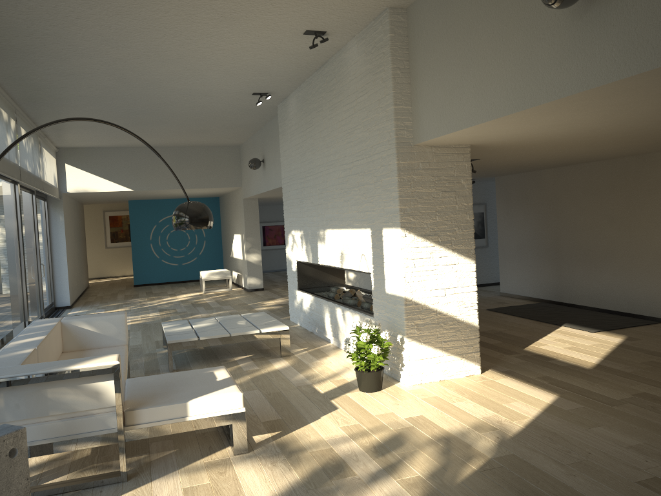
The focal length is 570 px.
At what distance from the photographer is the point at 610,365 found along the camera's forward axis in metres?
4.94

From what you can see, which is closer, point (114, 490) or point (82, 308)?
point (114, 490)

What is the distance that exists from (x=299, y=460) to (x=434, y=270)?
6.62 ft

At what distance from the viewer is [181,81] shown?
6492mm

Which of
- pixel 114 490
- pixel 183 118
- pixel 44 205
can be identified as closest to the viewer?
pixel 114 490

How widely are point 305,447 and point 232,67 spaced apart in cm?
409

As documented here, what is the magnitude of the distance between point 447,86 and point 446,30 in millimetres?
388

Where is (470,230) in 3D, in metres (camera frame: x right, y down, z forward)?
(1.18, -0.08, 4.83)

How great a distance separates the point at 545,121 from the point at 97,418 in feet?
10.9

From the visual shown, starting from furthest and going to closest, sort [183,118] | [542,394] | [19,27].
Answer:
[183,118] → [19,27] → [542,394]

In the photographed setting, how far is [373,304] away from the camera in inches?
206

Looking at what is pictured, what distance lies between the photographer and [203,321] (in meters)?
6.57

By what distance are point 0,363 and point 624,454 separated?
3567mm

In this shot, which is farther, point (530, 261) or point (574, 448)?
point (530, 261)

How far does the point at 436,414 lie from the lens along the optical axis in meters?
3.95

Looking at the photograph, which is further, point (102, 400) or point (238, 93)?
point (238, 93)

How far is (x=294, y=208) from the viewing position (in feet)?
25.0

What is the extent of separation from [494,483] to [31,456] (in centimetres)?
245

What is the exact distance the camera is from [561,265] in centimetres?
805

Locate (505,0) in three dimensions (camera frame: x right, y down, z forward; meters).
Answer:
(1.05, -1.43, 3.42)

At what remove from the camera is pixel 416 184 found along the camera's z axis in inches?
183

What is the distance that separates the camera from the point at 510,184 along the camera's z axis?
9032 millimetres

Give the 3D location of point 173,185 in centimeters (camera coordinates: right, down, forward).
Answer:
(-315, -111, 1148)
